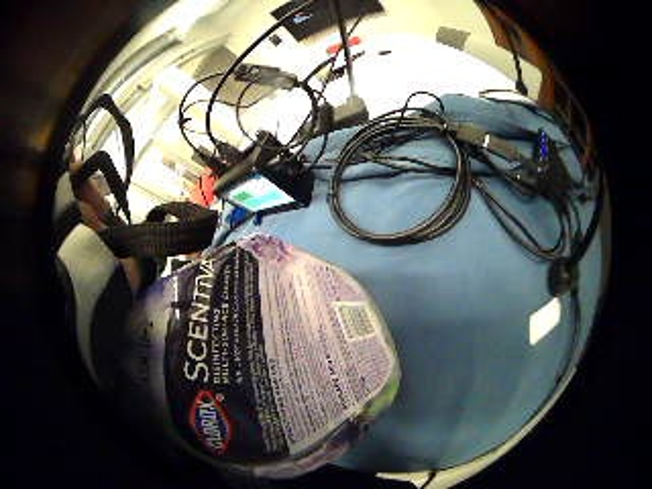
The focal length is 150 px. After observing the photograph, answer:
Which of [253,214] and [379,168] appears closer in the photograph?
[379,168]

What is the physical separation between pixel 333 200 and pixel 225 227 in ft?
1.01

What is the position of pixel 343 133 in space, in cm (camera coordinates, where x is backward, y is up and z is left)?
(-20.0, 15.1, -1.8)

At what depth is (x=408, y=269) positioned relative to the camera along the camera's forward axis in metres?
0.12

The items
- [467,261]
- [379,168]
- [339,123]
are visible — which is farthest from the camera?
[339,123]

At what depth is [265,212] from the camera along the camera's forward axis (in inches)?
9.95

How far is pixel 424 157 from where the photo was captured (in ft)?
0.45

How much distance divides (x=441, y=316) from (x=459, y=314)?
0.02 m

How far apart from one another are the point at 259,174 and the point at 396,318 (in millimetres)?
194

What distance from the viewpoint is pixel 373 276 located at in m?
0.14

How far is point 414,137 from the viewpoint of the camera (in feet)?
0.50

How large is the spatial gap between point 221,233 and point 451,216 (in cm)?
43.8

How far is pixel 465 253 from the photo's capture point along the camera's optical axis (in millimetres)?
99

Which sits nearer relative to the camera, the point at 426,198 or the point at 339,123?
the point at 426,198

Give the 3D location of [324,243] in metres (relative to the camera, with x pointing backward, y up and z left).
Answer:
(-0.176, -0.009, 0.007)

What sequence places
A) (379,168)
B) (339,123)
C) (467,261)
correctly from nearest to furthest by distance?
(467,261)
(379,168)
(339,123)

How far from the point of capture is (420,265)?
0.12m

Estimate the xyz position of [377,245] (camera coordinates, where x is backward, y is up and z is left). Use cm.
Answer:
(-14.2, -0.9, -4.5)

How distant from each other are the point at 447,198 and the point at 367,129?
14.1cm

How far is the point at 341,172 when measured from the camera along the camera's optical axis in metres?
0.19

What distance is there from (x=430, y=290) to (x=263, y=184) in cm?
20.4

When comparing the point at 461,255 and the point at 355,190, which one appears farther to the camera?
the point at 355,190

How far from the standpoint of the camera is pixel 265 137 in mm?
152
